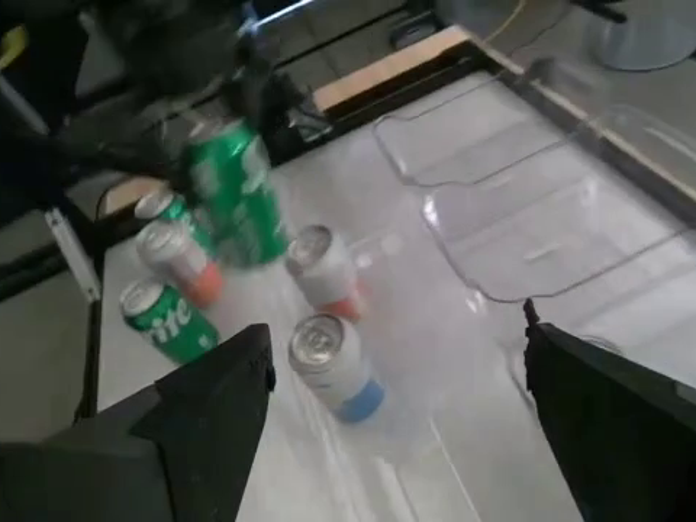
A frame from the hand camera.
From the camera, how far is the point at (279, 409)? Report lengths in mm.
Looks like 522 millimeters.

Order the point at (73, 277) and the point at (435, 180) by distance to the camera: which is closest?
It's the point at (435, 180).

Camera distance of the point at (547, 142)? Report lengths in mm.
Roughly 651 millimeters.

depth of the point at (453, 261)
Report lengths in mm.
574 millimeters.

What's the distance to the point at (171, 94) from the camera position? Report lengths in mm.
Close to 337 millimeters.

